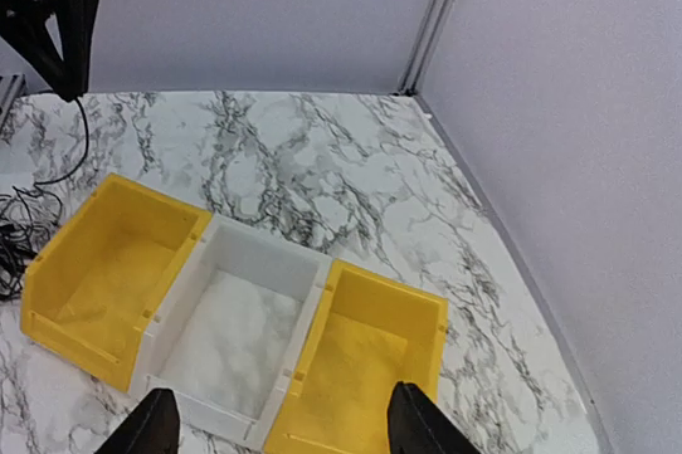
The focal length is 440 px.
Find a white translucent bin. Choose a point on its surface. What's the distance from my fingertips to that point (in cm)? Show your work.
Where the fingertips would meet: pixel (286, 409), depth ≈ 9.4 cm
White translucent bin: pixel (225, 333), depth ≈ 40.6 cm
Forward = object depth - fingertip depth = 40.6 - 9.4 = 31.2 cm
Right of the fingertips ≈ -5.5 cm
Down from the fingertips ≈ 8.9 cm
Straight-line distance = √(forward² + right² + down²) = √(31.2² + (-5.5)² + 8.9²) = 32.9 cm
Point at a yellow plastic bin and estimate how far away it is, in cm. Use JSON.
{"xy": [376, 336], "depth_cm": 42.8}
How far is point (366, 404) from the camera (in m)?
0.374
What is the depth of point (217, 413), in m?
0.312
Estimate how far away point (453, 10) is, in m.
0.688
